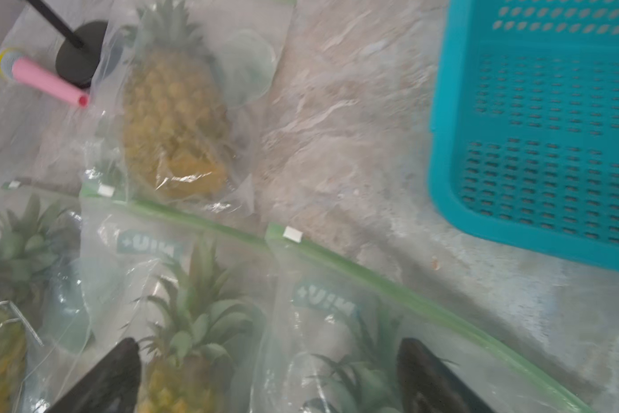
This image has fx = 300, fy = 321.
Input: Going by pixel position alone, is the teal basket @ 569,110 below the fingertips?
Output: no
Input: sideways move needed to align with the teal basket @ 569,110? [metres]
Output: right by 0.288
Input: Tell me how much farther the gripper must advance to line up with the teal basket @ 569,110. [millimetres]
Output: 225
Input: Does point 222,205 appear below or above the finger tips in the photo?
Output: above
